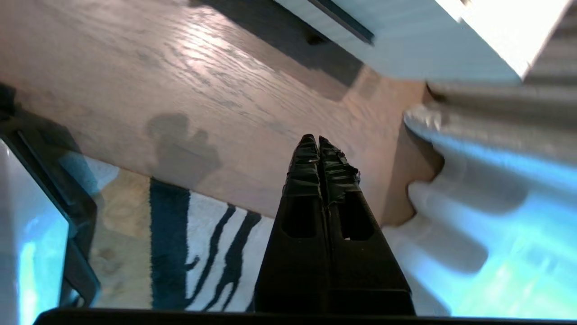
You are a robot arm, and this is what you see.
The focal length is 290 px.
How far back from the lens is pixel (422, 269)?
770 mm
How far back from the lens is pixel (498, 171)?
705 mm
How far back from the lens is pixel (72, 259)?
445 mm
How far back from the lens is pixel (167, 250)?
714 mm
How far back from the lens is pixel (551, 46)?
567 mm
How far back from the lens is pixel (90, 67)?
573 mm
